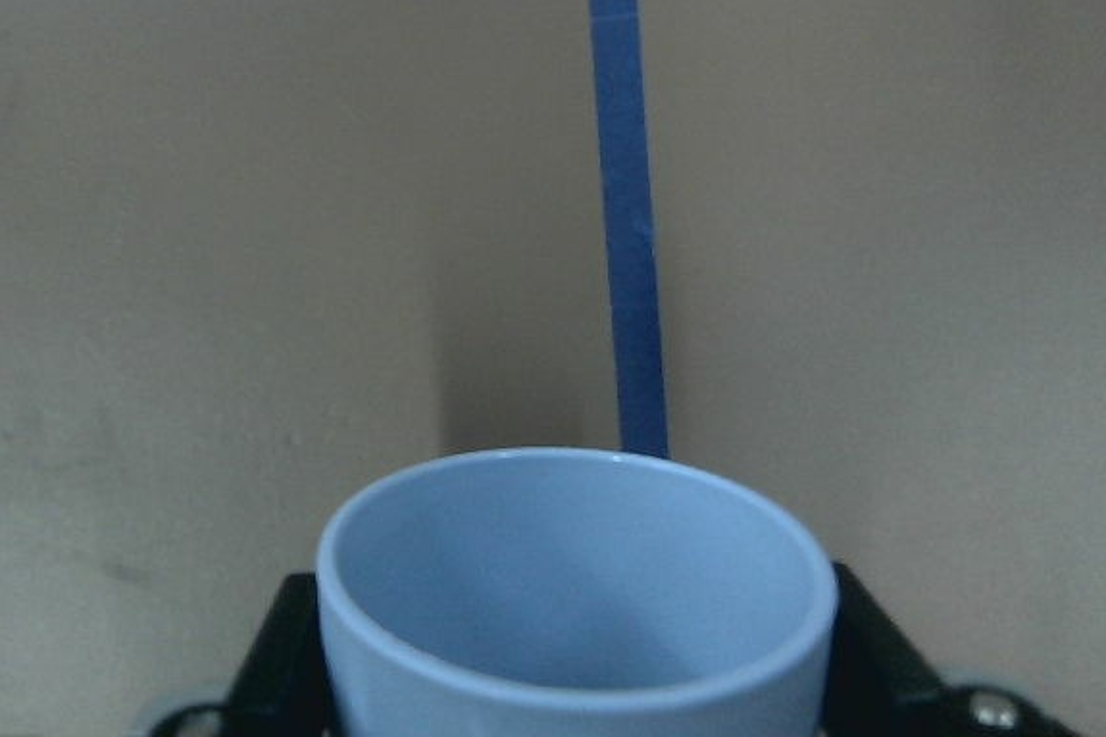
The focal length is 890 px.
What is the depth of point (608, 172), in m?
0.184
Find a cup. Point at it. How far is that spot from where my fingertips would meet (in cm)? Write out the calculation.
Where the fingertips would meet: pixel (560, 599), depth ~ 16.0 cm
Cup: pixel (514, 591), depth ~ 16.9 cm
Forward = object depth - fingertip depth = 16.9 - 16.0 = 0.9 cm
Right of the fingertips ~ -0.8 cm
Down from the fingertips ~ 0.1 cm
Distance = sqrt(forward**2 + right**2 + down**2) = sqrt(0.9**2 + (-0.8)**2 + 0.1**2) = 1.2 cm
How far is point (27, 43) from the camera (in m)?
0.177
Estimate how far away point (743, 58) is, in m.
0.184
